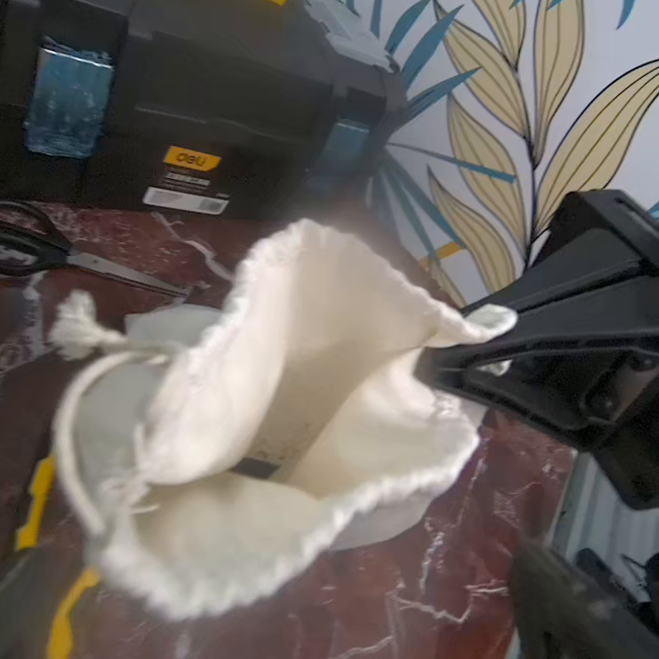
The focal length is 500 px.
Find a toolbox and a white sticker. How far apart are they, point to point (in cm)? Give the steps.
Toolbox: pixel (141, 89), depth ~ 36.7 cm
White sticker: pixel (156, 197), depth ~ 46.3 cm
Difference across the image ~ 6.1 cm
Depth difference = 46.3 - 36.7 = 9.6 cm
Total distance = sqrt(difference across the image**2 + depth difference**2) = sqrt(6.1**2 + 9.6**2) = 11.4 cm
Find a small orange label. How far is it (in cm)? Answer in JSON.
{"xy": [186, 157], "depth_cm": 43.6}
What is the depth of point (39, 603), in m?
0.084
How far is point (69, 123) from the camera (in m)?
0.353
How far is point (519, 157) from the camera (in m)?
0.628
